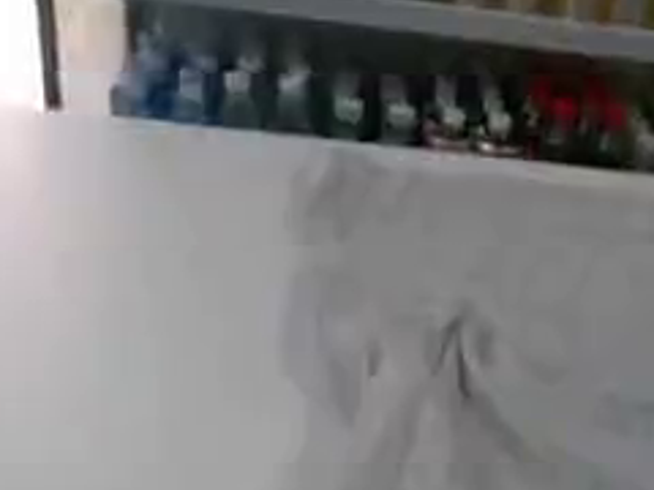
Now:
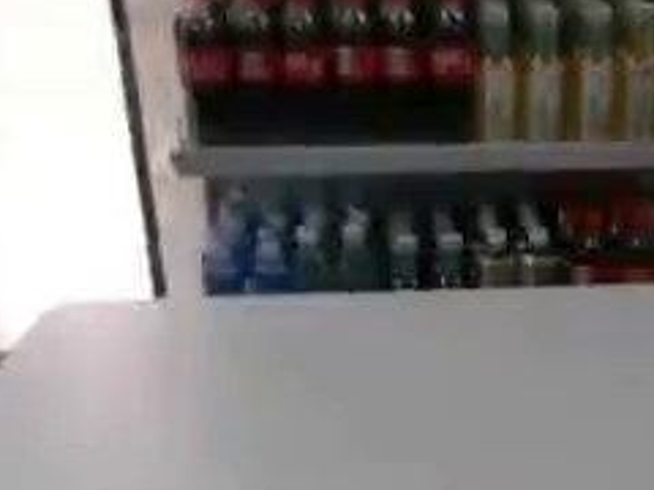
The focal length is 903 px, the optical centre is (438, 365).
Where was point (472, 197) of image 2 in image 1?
[430, 66]
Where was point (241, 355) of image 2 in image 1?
[103, 195]
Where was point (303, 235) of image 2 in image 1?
[233, 82]
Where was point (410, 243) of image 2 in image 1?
[354, 109]
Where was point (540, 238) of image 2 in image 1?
[502, 124]
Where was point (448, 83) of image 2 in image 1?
out of view
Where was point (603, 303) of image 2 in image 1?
[595, 192]
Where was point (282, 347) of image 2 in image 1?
[162, 191]
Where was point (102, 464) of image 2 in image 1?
out of view
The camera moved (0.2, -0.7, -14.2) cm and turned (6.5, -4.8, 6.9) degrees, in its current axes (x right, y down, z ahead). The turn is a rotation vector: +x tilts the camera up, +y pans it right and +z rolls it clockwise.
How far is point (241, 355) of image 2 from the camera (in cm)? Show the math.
Same point in image 1: (103, 195)
Lens distortion: small
Without the rotation = (103, 195) rotated by (-6.5, 4.8, -6.9) degrees = (179, 337)
Shift in x = 179 - 241 = -62 px
Pixels from centre = 179 - 438 = -259 px
Depth = (focal length * move right - pixels from centre * move ahead) / shift = (903 * 0.2 - (-259) * (-14.2)) / (-62) = (180.6 - 3677.8) / (-62) = -3497.2 / (-62) = 56.4 cm
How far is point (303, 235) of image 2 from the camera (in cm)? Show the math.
Same point in image 1: (233, 82)
Lens distortion: small
Without the rotation = (233, 82) rotated by (-6.5, 4.8, -6.9) degrees = (291, 215)
Shift in y = 215 - 235 = -20 px
Pixels from centre = 215 - 365 = -150 px
Depth = (focal length * move down - pixels from centre * move ahead) / shift = (903 * (-0.7) - (-150) * (-14.2)) / (-20) = (-632.1 - 2130) / (-20) = -2762.1 / (-20) = 138.1 cm
